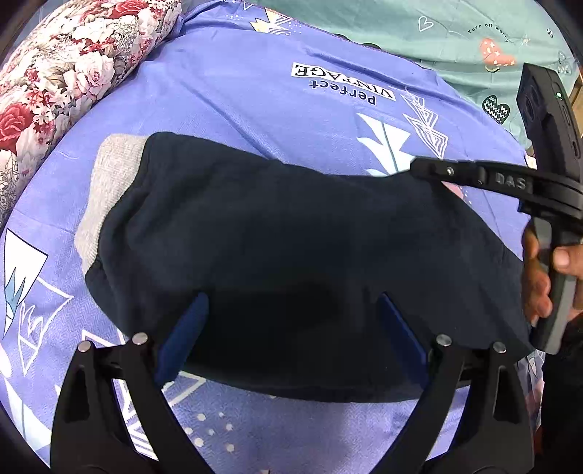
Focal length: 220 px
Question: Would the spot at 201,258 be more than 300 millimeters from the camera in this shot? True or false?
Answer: false

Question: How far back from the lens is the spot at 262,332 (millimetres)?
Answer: approximately 106 millimeters

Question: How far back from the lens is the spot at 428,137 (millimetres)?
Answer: approximately 285 millimeters

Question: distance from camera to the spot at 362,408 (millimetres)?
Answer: approximately 105 millimeters

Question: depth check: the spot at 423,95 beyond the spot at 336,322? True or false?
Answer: true

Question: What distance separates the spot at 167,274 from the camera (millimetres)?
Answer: approximately 103 millimeters

